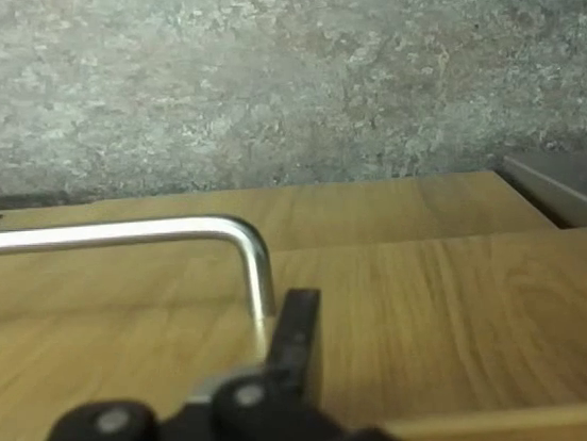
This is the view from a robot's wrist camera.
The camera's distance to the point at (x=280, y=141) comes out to 39.3in.
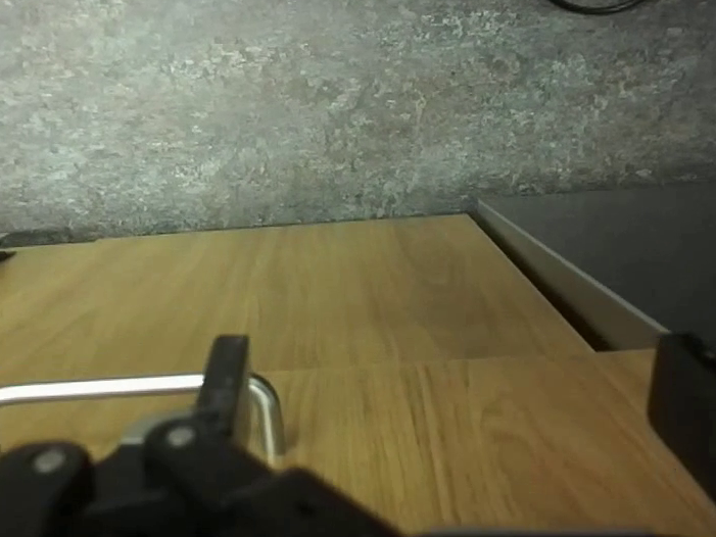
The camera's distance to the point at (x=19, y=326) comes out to 23.3in.
